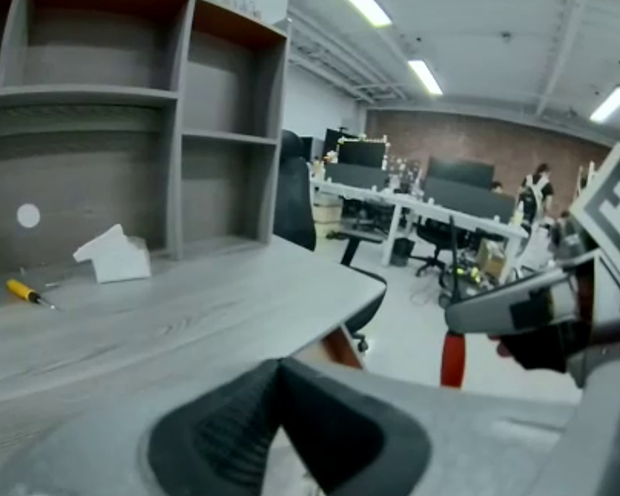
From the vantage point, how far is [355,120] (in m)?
4.778

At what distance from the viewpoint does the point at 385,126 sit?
4.696 metres

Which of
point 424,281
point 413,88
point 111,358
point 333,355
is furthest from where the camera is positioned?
point 413,88

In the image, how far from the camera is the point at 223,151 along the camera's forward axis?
57.1 cm

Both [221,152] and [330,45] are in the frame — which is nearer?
[221,152]

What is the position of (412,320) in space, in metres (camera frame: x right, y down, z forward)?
(0.758, 0.524, 1.645)

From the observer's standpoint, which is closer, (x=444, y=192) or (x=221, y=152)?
(x=221, y=152)

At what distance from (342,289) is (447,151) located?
489.3 centimetres

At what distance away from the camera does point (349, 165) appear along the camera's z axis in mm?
2583

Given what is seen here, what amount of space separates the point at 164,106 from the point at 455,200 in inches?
89.26

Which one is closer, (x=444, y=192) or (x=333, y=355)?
(x=333, y=355)

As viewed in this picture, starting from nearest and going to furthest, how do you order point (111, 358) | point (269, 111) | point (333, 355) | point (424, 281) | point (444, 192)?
point (111, 358)
point (333, 355)
point (269, 111)
point (444, 192)
point (424, 281)

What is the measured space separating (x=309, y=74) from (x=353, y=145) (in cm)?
217.3

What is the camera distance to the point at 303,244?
4.172 feet

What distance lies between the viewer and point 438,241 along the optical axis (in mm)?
2265

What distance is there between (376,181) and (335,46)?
209.6 cm

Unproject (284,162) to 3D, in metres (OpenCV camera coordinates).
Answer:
(-0.121, -0.440, 1.137)

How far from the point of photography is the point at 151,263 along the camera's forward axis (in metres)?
0.421

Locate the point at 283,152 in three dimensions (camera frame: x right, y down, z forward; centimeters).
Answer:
(-12.4, -47.5, 109.9)

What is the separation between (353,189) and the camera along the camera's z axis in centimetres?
250.1

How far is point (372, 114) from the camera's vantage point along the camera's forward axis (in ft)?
15.739

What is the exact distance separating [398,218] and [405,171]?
530mm

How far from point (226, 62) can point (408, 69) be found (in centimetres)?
402.8
